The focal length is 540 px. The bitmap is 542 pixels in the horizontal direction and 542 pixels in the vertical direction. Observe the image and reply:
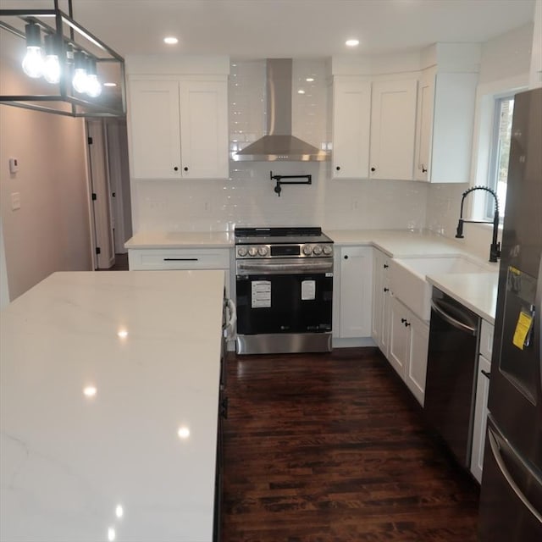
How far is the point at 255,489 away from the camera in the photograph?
2652mm

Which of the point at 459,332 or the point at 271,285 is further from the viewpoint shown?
the point at 271,285

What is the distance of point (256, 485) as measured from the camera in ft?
8.82

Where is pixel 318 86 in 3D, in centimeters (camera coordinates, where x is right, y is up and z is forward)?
(42, 161, 470)

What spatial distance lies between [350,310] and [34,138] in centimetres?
321

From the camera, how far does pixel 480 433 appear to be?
2447 millimetres

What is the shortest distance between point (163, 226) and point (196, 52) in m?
1.53

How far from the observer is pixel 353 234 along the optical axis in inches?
186

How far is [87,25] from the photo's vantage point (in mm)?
3395

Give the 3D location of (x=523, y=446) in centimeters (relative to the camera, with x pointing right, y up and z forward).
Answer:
(83, -57, 176)

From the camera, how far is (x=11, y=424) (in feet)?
4.40

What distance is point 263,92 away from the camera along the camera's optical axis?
4680 millimetres

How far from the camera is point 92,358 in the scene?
5.91 ft

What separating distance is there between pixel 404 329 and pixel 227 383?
4.28 feet

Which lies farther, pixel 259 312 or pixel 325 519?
pixel 259 312

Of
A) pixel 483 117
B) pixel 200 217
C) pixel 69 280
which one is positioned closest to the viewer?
pixel 69 280

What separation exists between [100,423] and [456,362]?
1.87m

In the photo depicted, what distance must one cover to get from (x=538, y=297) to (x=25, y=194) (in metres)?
4.28

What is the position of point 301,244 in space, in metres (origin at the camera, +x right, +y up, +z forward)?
(0.24, 0.21, 4.29)

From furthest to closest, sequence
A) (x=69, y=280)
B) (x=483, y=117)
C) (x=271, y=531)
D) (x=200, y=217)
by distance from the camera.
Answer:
1. (x=200, y=217)
2. (x=483, y=117)
3. (x=69, y=280)
4. (x=271, y=531)

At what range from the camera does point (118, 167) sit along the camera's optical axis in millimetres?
8438

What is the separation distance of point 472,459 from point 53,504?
2087 mm
